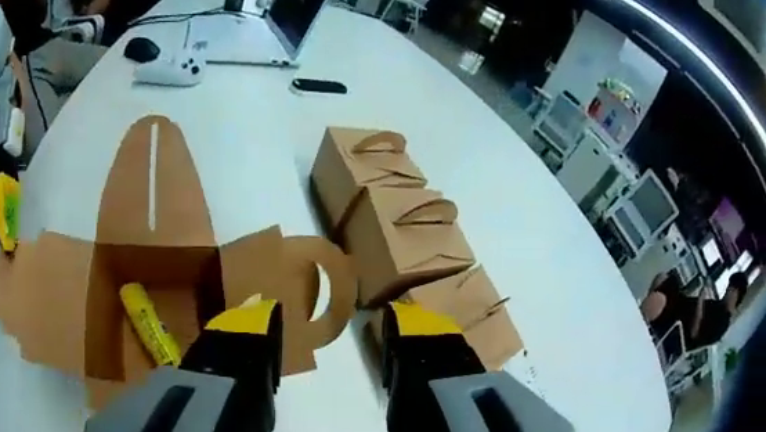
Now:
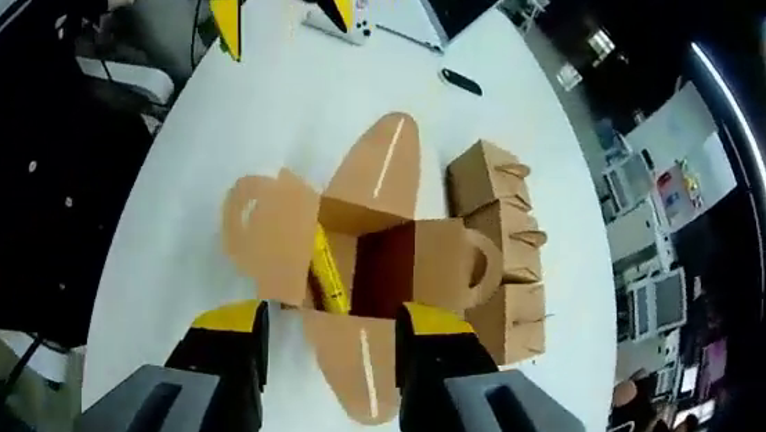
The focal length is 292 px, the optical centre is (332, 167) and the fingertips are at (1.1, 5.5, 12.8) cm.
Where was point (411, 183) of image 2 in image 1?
[192, 199]
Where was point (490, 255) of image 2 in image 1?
[332, 260]
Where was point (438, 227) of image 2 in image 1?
[246, 247]
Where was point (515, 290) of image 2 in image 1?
[432, 290]
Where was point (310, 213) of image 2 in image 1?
[81, 269]
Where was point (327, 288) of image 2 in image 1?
[157, 357]
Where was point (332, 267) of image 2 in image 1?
[156, 332]
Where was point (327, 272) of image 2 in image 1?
[151, 339]
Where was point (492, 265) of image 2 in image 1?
[336, 275]
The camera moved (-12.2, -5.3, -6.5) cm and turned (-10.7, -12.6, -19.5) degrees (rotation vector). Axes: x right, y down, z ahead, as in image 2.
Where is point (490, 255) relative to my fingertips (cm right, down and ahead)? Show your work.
Match in image 1: (332, 260)
Lens distortion: too large to triangulate
Depth by eye: about 22.4 cm
Right of the camera: about 14.0 cm
Down from the camera: about 7.8 cm
Offset = (right, down, depth) - fingertips = (14.0, 7.8, 22.4) - (1.1, 5.5, 12.8) = (12.9, 2.3, 9.6) cm
Is that point where the fingertips would close? no
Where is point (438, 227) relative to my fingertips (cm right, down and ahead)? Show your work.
Match in image 1: (246, 247)
Lens distortion: too large to triangulate
Depth by eye: about 25.4 cm
Right of the camera: about 9.9 cm
Down from the camera: about 5.6 cm
Offset = (right, down, depth) - fingertips = (9.9, 5.6, 25.4) - (1.1, 5.5, 12.8) = (8.8, 0.1, 12.6) cm
Is that point where the fingertips would close? no
